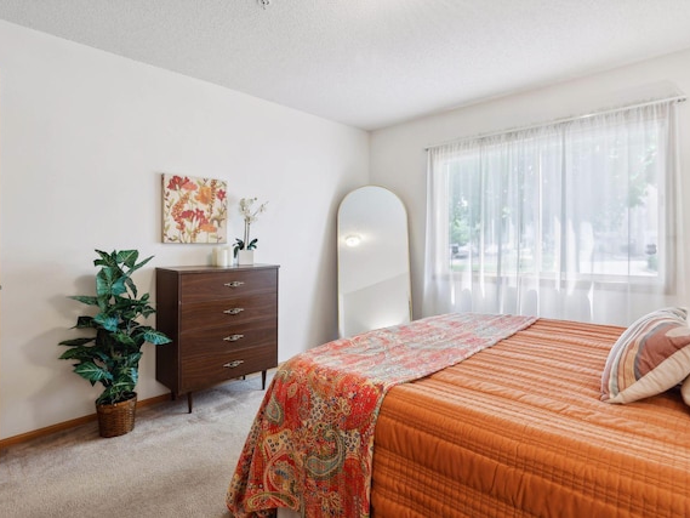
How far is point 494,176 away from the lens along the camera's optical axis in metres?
3.60

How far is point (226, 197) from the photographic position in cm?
332

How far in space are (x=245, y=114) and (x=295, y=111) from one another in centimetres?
60

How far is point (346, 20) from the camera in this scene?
2302 millimetres

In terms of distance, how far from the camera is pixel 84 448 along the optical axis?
2269mm

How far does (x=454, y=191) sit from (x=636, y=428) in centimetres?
308

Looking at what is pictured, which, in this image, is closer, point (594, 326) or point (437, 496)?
point (437, 496)

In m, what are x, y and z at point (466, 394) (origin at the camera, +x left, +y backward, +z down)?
(-0.40, -1.27, 0.45)

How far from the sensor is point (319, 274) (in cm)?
415

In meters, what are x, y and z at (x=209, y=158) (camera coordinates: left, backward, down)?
(1.14, -3.22, -0.85)

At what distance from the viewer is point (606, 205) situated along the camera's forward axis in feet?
9.83

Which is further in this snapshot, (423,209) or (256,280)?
(423,209)

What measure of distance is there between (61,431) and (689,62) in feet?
16.2

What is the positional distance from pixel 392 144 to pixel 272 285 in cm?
230

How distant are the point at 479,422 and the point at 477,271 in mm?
2791

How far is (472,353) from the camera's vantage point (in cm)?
177

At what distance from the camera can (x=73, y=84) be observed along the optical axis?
8.29 ft

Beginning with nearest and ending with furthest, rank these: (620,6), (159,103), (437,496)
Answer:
(437,496) → (620,6) → (159,103)

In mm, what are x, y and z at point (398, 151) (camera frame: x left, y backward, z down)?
(-606, -4404, -1228)

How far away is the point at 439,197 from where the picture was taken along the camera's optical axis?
4009 mm

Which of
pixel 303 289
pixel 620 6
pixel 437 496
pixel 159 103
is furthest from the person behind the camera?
pixel 303 289

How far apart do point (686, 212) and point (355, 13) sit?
2605 mm

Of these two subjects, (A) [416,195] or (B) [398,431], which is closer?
(B) [398,431]
